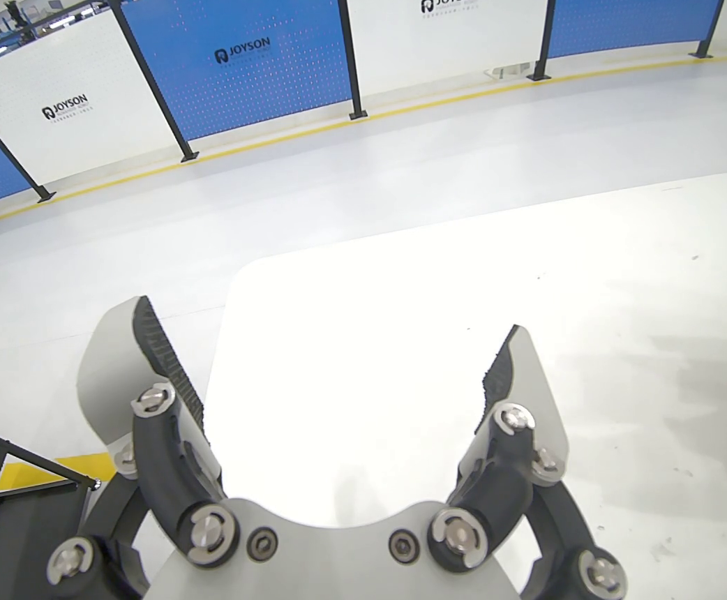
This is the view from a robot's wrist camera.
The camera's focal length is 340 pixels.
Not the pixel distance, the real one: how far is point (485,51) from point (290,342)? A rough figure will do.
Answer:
Estimated: 3.1 meters.
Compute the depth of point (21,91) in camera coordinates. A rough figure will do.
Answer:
Somewhere near 1.9 meters.
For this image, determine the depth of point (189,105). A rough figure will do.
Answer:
Approximately 2.3 meters.
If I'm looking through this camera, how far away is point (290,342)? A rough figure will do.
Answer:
Approximately 0.4 meters.
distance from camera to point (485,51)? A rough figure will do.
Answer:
Depth: 2.6 meters.
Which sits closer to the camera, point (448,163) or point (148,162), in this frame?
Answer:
Point (448,163), I think.
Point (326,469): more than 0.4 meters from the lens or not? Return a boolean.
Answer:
false
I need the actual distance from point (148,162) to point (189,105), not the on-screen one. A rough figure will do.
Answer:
Best guess: 0.6 meters.
